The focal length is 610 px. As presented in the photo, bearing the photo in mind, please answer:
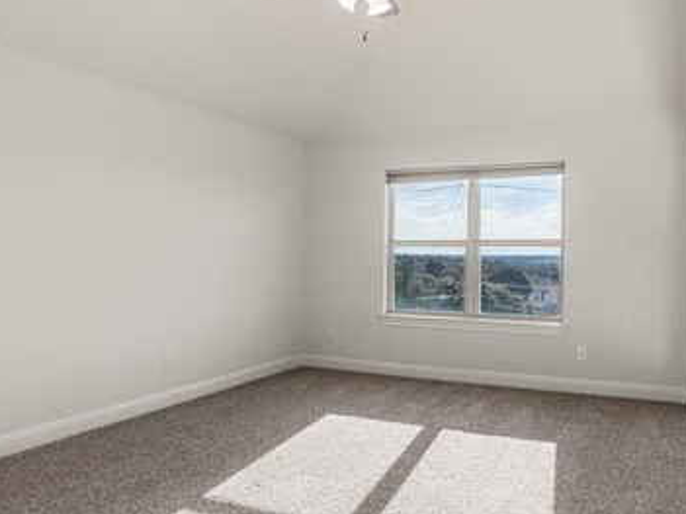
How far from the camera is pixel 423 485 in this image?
10.0 feet

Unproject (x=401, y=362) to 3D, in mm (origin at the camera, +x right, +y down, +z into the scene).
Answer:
(557, 988, 5675)

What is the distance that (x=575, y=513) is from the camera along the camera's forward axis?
2.70 m

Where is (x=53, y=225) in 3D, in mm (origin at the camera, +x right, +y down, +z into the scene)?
(-1768, -191, 3894)

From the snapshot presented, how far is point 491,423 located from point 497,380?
1174 millimetres

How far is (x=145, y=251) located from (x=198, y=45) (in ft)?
4.88

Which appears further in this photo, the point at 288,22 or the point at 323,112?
the point at 323,112

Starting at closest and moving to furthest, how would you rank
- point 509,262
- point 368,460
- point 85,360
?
point 368,460, point 85,360, point 509,262

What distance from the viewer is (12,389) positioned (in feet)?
12.0

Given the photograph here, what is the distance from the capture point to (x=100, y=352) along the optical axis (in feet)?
13.7

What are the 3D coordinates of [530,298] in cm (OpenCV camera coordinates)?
(166, 36, 528)

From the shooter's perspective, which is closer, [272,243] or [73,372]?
[73,372]

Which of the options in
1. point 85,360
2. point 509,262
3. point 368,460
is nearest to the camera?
point 368,460

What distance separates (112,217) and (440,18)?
2.67m

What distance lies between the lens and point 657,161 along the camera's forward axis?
467 centimetres

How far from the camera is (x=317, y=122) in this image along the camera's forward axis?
19.1 feet

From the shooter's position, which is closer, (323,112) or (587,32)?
(587,32)

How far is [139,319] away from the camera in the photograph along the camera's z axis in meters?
4.47

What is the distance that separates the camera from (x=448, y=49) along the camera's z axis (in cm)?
466

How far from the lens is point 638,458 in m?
3.37

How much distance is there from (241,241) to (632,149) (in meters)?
3.35

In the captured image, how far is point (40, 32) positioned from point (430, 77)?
2.80m

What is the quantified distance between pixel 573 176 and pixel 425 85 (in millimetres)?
1457
